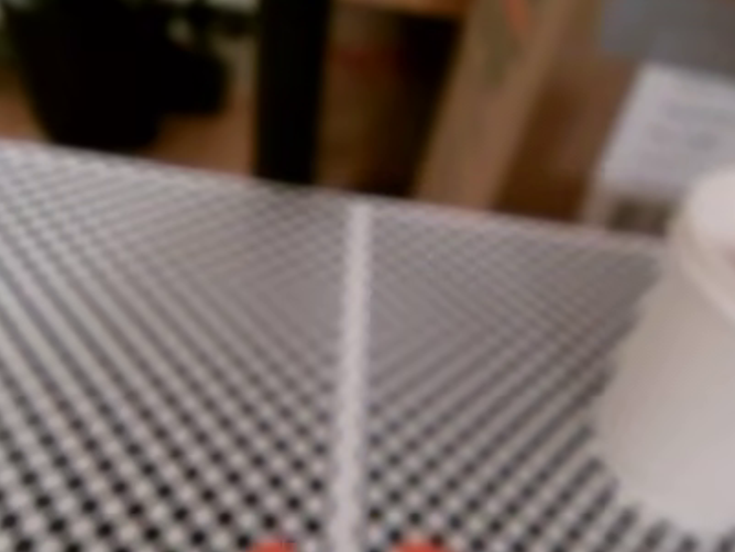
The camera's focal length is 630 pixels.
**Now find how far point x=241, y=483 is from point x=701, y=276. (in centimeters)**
15.1

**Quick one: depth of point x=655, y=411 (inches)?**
8.2

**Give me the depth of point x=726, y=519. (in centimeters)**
21.8

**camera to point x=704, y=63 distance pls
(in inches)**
16.7

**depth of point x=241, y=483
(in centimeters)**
20.6

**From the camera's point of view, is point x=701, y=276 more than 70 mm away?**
yes

